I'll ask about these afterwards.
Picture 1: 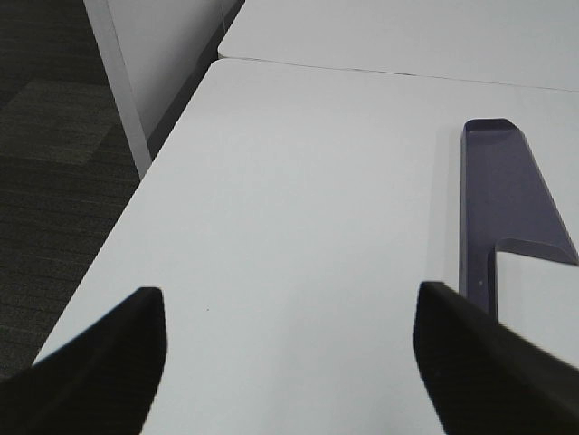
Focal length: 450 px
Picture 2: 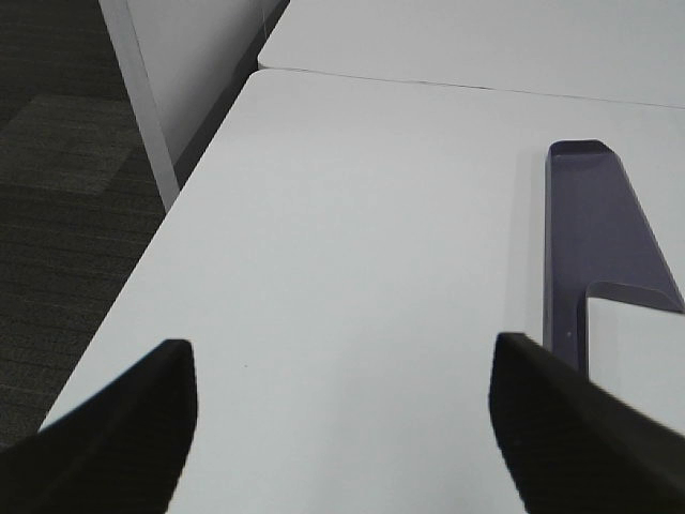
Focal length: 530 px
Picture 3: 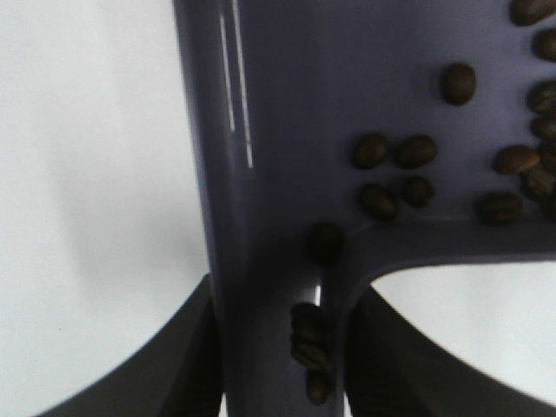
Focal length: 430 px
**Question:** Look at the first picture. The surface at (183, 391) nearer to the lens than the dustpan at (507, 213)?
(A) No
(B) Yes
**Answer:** B

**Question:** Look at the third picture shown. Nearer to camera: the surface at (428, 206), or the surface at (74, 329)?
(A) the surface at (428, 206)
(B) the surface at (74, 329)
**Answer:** A

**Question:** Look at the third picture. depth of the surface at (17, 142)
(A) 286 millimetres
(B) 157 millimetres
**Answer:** B

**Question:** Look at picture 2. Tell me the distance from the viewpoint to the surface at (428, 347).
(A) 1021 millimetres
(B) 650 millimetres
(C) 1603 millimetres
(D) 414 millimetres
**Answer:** D

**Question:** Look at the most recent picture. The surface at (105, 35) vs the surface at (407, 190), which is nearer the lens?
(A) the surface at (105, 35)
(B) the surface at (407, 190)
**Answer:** B

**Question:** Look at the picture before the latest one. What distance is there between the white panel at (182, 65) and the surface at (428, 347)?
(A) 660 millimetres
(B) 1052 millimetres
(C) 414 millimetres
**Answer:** C

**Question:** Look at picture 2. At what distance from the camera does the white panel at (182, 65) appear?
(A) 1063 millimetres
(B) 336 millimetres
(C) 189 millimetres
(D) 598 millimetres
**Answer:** D

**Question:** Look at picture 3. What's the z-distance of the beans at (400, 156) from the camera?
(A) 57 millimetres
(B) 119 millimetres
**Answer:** B

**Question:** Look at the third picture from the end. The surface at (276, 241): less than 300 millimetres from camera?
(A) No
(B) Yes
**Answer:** A

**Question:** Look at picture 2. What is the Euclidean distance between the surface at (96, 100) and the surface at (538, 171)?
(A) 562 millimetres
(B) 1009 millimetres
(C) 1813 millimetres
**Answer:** C

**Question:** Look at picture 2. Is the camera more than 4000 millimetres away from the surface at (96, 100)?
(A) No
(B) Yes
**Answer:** A

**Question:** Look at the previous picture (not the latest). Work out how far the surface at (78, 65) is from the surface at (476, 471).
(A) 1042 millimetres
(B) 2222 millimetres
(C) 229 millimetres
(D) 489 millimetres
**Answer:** B

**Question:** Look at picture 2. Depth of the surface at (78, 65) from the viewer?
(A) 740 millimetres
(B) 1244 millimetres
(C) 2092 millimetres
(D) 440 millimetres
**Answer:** C

